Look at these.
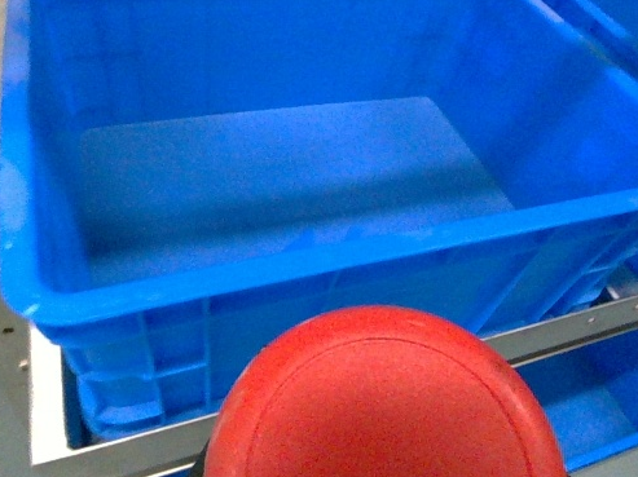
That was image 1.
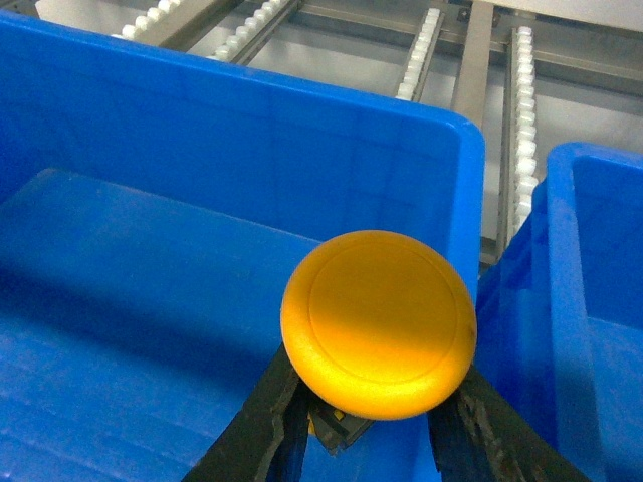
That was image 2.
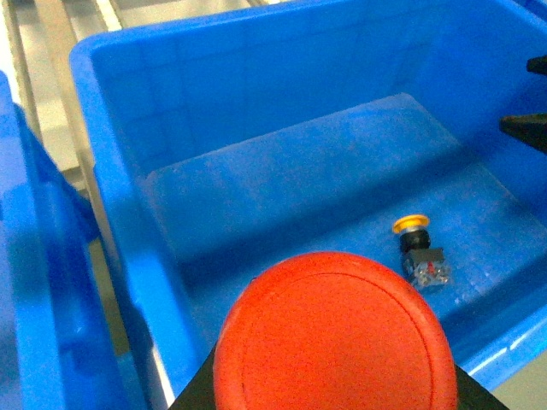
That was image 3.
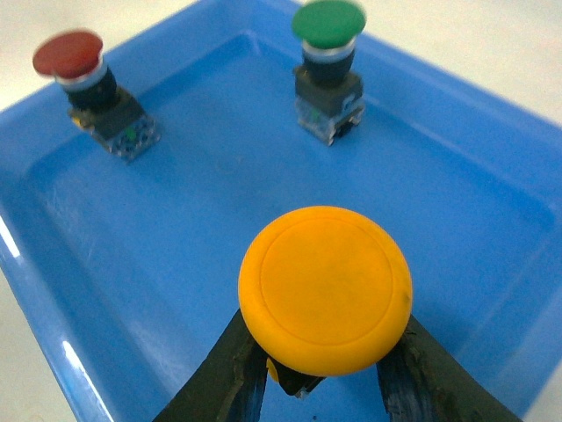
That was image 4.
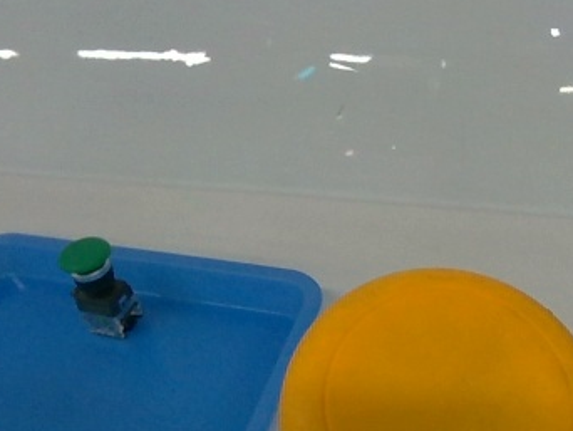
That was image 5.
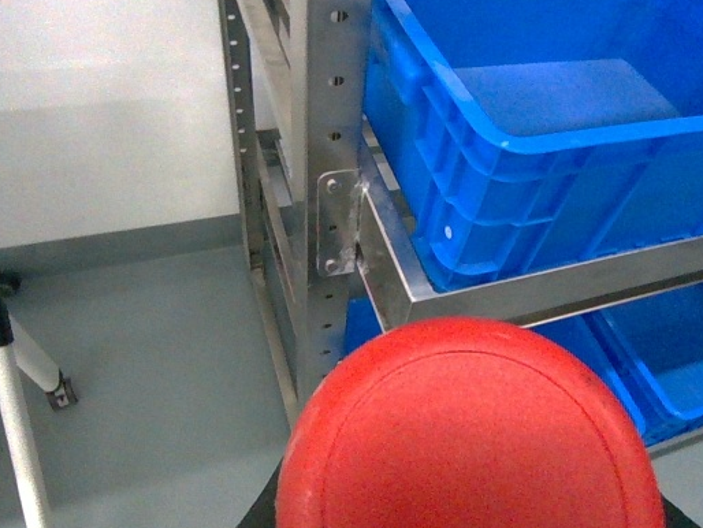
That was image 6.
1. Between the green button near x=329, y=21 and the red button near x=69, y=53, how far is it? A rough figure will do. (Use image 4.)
About 141 mm
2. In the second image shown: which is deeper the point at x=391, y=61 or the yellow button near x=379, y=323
The point at x=391, y=61
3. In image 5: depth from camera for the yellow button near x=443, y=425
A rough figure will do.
About 69 mm
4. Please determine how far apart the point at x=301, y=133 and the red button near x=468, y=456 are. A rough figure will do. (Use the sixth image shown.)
About 424 mm
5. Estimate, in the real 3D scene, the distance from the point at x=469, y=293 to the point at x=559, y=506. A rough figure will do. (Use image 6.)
About 388 mm
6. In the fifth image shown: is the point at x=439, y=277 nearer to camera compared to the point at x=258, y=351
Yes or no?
Yes
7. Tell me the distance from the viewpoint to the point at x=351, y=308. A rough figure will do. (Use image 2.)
About 74 mm
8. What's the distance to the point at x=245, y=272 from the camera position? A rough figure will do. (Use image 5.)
About 528 mm
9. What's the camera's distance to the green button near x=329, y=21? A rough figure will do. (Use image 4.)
About 176 mm
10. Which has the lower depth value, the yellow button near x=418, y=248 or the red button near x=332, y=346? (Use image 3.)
The red button
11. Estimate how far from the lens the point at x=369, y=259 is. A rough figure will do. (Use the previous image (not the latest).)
About 569 mm
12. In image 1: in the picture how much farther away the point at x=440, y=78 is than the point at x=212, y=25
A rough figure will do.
About 147 mm
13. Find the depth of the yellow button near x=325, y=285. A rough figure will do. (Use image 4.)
About 75 mm
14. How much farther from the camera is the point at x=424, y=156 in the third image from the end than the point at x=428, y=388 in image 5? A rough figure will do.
146 mm
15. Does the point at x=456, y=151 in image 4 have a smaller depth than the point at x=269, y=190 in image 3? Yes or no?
Yes
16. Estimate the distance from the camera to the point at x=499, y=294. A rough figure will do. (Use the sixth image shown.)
About 461 mm
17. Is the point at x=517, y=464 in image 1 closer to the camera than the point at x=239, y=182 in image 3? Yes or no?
Yes
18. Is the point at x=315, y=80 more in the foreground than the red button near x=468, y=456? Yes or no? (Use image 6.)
No
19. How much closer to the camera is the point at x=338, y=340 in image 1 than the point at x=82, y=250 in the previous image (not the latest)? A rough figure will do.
433 mm
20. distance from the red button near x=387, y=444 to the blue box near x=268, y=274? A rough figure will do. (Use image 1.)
About 175 mm
